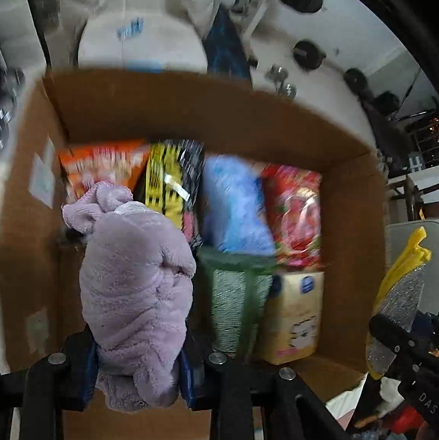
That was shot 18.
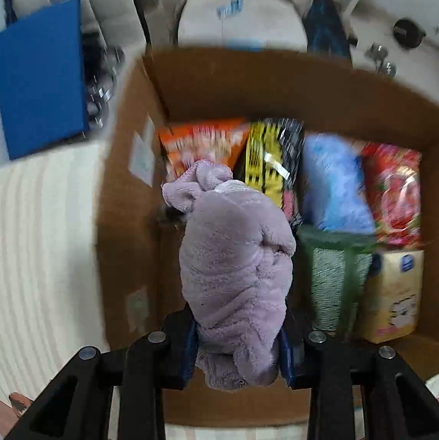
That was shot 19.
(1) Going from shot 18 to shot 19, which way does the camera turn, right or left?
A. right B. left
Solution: B
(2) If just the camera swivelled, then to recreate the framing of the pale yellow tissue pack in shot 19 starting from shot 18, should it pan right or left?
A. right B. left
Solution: B
